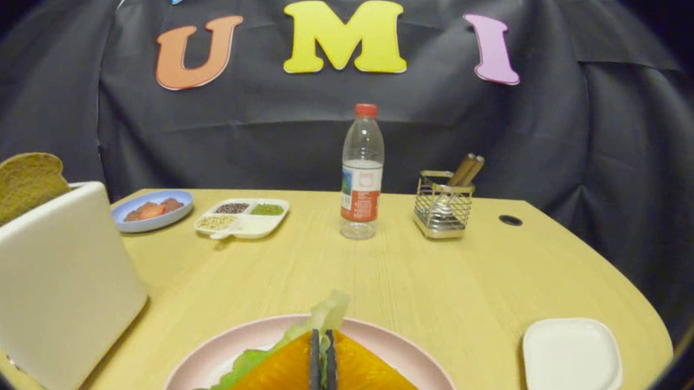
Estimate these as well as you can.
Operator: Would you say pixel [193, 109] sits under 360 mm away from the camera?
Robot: no
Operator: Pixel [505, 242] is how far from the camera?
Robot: 422 mm
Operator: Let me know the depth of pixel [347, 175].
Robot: 405 mm
